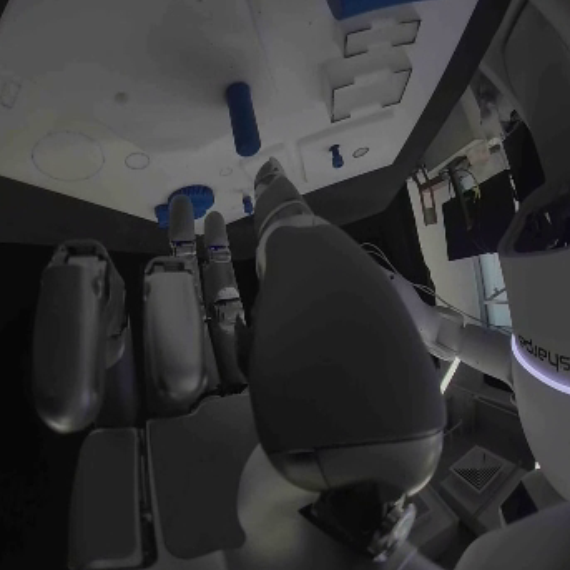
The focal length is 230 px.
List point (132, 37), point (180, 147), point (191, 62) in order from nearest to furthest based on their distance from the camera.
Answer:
point (132, 37)
point (191, 62)
point (180, 147)

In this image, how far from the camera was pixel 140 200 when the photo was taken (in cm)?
21.8

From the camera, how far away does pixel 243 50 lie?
0.10 m

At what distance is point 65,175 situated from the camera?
12.5 centimetres

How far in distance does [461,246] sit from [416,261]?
423mm

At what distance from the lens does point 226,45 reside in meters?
0.09

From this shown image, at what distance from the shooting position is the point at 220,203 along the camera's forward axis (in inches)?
11.91

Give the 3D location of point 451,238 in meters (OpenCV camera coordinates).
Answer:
(1.111, -0.223, 1.259)

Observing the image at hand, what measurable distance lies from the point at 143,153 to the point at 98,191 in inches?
2.87

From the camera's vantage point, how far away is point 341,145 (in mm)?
236

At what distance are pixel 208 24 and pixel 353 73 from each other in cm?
10.2

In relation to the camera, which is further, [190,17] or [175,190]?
[175,190]

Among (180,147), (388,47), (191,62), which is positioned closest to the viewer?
(191,62)

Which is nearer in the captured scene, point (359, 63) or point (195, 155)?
point (359, 63)

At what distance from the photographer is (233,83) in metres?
0.11

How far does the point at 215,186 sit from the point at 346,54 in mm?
191

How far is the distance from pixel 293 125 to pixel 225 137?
6.5cm

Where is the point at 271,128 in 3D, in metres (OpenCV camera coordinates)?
(-0.010, -0.114, 0.183)

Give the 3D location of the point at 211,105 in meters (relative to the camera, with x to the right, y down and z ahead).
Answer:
(-0.048, -0.097, 0.126)

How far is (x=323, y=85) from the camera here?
14.7 cm

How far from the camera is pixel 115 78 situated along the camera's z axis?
74mm

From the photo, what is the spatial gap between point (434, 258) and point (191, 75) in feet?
10.97

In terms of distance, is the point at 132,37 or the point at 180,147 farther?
the point at 180,147
